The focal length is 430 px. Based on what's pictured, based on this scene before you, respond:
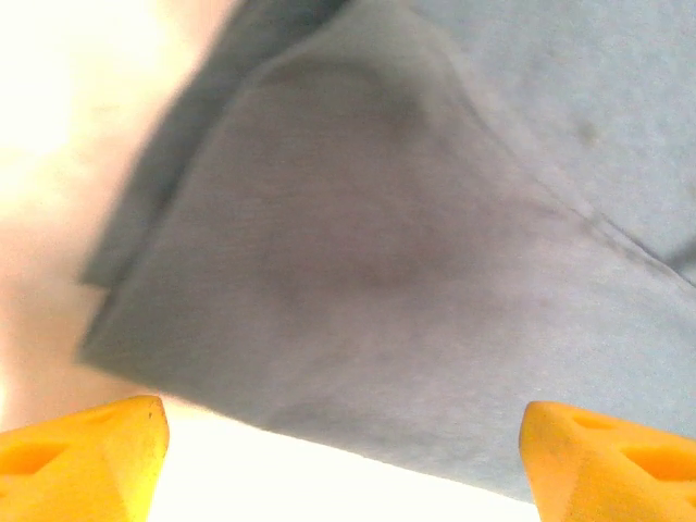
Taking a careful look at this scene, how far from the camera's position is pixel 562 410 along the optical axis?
8.4 cm

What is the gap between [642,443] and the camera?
0.07 metres

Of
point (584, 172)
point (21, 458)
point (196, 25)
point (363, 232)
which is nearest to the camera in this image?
point (21, 458)

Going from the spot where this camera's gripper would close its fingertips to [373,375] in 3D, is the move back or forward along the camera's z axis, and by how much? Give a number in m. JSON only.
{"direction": "forward", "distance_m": 0.035}

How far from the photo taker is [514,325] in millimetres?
151

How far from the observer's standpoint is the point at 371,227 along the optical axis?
0.403 feet

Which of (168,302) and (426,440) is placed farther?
(426,440)

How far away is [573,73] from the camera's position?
151mm

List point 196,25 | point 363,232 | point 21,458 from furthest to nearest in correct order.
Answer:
point 363,232 > point 196,25 > point 21,458

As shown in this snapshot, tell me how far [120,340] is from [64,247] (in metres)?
0.02

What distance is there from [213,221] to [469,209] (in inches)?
3.14

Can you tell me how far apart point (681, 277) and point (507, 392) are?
0.365 ft

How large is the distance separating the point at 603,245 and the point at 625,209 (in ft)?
0.06

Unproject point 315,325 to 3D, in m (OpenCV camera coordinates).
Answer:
(-0.007, 0.017, 0.119)

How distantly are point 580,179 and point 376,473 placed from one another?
0.13 meters

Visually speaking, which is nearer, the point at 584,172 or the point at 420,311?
the point at 420,311

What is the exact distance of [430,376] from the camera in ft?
0.45

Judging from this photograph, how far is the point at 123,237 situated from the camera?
0.316ft

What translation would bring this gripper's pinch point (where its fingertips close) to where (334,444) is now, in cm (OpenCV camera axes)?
(-0.3, 1.8, 3.1)

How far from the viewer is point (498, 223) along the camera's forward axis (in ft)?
0.47

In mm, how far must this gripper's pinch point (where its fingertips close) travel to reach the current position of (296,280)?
39

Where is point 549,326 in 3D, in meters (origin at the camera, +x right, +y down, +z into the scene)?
(0.078, 0.023, 0.159)

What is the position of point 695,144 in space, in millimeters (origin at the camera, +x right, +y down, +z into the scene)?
(157, -53, 187)

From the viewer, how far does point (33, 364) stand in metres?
0.09

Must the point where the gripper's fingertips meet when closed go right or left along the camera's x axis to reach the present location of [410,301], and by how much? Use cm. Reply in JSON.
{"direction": "right", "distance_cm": 2.1}

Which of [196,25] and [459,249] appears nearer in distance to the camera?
[196,25]

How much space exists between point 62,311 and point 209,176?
4.4 centimetres
